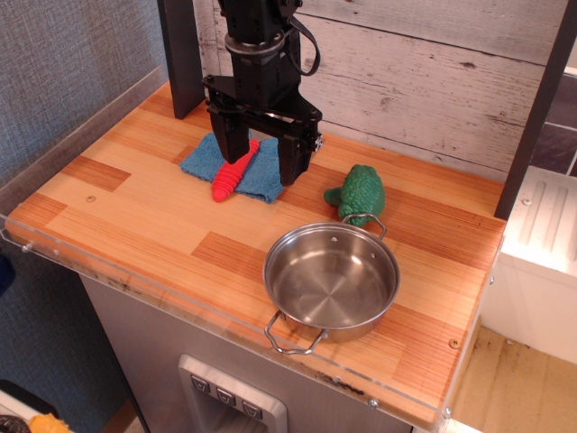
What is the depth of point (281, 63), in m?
0.375
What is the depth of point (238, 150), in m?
0.445
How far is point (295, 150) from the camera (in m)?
0.386
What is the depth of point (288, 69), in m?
0.385
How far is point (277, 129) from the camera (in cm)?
39.7
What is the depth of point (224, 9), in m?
0.353
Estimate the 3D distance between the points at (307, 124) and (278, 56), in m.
0.050
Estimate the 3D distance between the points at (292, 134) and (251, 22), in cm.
8.0
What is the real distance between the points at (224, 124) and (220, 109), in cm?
1.2
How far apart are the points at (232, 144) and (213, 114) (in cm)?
3.2
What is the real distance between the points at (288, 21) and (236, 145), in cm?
11.9
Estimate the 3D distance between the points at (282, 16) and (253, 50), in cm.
2.7
